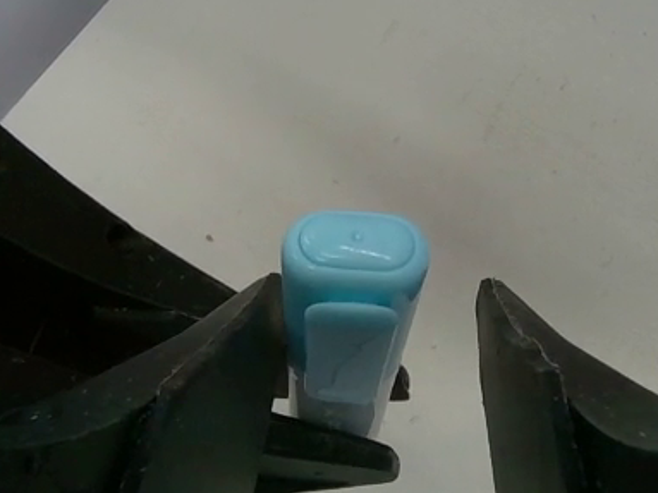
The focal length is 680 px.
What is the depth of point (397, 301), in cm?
11.5
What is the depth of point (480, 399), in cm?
40.4
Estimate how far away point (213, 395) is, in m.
0.097
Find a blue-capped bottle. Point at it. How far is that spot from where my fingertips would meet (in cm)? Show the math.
Where the fingertips would meet: at (379, 296), depth ≈ 14.9 cm
Blue-capped bottle: at (356, 267), depth ≈ 11.0 cm
Forward = object depth - fingertip depth = 11.0 - 14.9 = -3.9 cm
Right of the fingertips ≈ -0.2 cm
Down from the fingertips ≈ -0.9 cm
Straight-line distance = sqrt(forward^2 + right^2 + down^2) = sqrt((-3.9)^2 + (-0.2)^2 + (-0.9)^2) = 4.0 cm
